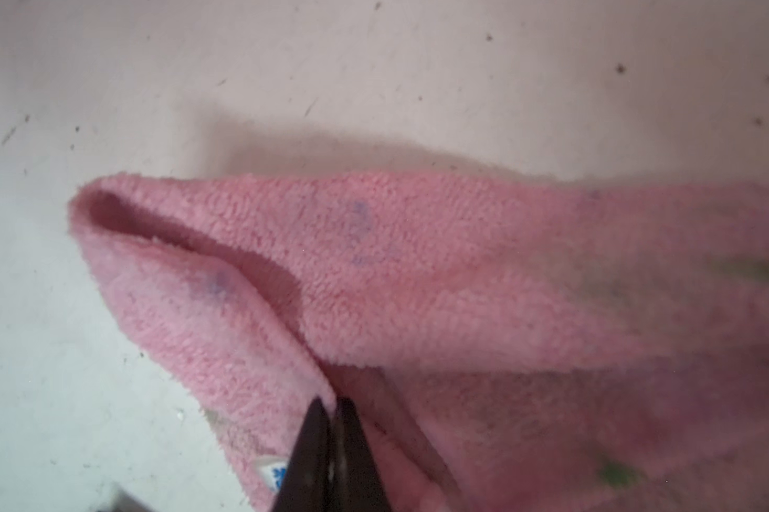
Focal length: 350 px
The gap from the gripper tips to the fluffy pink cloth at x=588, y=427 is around 2.5 in.
